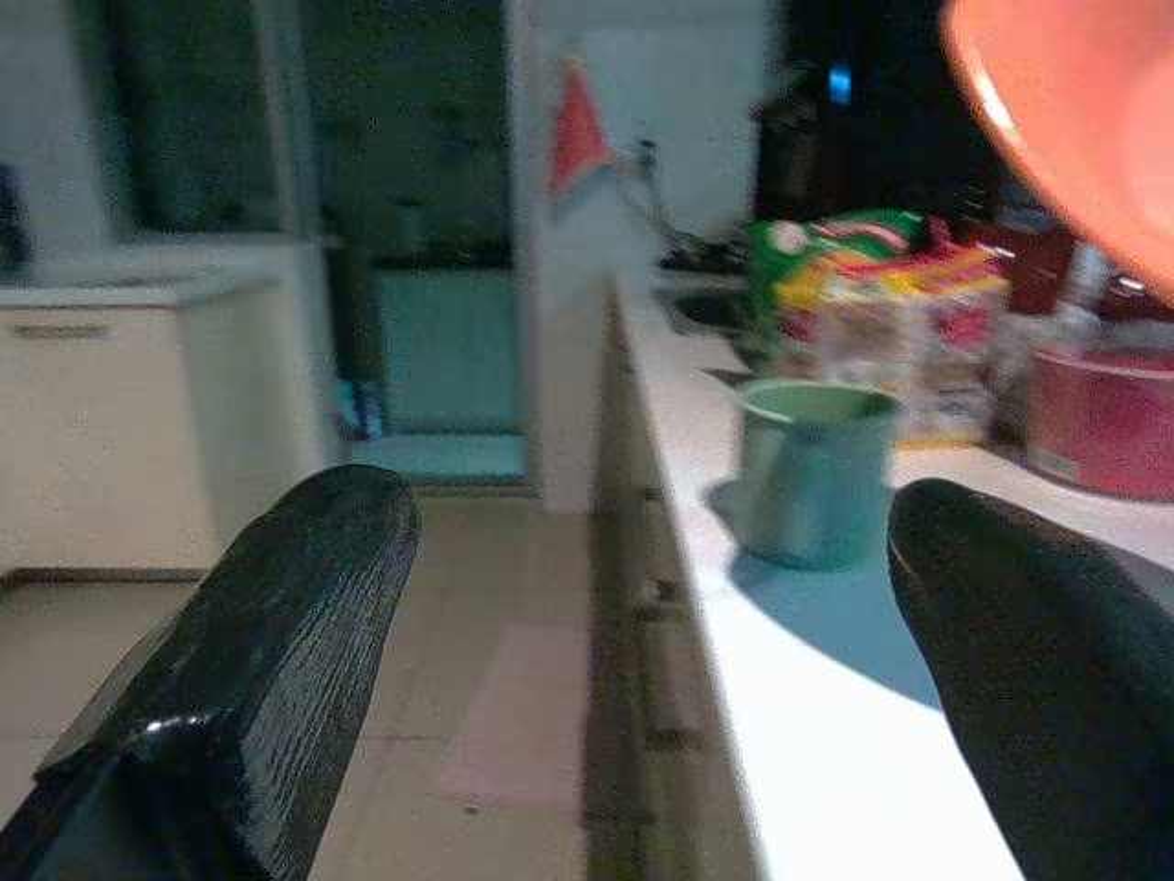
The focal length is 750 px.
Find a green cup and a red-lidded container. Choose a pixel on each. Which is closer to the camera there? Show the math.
Green cup: pixel (817, 439), depth ≈ 35.3 cm
Red-lidded container: pixel (1103, 404), depth ≈ 45.2 cm
Depths: 35.3 < 45.2
Answer: green cup
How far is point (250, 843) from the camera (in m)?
0.060
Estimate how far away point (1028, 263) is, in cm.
53.6
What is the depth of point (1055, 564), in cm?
7.4
